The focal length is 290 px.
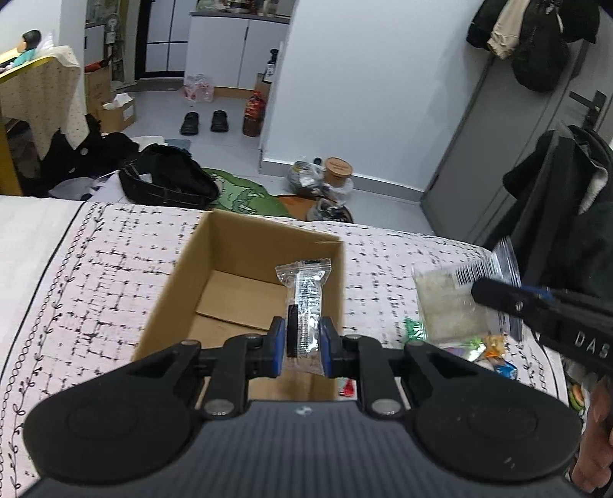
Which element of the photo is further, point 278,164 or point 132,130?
point 132,130

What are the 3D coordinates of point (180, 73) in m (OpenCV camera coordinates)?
(-1.251, -1.864, 2.281)

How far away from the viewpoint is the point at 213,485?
36 millimetres

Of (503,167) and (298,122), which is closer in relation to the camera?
(503,167)

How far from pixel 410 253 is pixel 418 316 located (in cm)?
11.9

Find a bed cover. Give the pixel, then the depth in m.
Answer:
(84, 268), 0.314 m

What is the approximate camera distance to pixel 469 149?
1.166 metres

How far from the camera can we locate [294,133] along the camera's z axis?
4.183 feet

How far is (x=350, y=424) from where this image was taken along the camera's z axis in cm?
5.4

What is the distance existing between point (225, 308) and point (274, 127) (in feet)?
3.713

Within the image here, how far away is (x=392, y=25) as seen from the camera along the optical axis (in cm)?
86.9

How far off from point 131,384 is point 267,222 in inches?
10.15

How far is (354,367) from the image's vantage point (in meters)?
0.095

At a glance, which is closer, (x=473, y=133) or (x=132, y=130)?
(x=473, y=133)

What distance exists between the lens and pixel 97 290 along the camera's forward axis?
301 millimetres

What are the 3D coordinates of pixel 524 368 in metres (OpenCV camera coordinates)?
(0.359, 0.182, 0.331)

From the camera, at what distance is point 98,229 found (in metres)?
0.363

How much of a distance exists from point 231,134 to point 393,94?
3.289ft
